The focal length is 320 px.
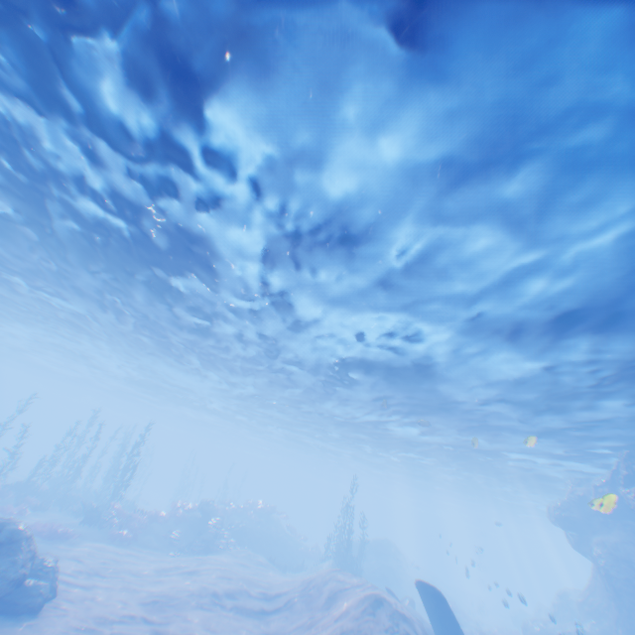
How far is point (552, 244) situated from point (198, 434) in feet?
262

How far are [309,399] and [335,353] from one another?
10.1 metres

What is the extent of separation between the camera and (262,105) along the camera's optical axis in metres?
7.18

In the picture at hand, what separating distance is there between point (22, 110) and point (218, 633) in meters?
18.9

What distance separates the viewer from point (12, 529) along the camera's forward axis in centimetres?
1142

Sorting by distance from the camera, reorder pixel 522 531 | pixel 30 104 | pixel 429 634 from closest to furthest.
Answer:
pixel 30 104 < pixel 429 634 < pixel 522 531

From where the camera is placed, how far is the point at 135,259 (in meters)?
14.4

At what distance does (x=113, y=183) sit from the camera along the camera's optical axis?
34.7 ft

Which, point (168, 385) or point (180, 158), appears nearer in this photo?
point (180, 158)

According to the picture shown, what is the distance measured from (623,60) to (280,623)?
20618mm

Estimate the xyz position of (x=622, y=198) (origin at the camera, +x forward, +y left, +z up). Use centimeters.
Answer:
(685, -658, 256)

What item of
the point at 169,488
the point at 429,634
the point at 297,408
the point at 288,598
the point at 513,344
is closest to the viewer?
the point at 513,344

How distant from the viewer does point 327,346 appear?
16812 millimetres

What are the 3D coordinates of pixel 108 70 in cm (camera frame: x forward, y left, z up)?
(743, 489, 577)

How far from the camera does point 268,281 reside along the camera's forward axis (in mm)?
13078

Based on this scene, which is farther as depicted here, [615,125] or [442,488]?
[442,488]

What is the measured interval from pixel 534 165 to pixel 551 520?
2837cm

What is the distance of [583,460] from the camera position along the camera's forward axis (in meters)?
21.3

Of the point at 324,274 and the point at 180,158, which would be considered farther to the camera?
the point at 324,274

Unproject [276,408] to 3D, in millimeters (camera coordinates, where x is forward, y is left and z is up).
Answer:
(31797, 4124, -9092)

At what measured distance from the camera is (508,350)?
12773 mm

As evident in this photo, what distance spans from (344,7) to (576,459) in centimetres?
2780

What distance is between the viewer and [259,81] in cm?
678
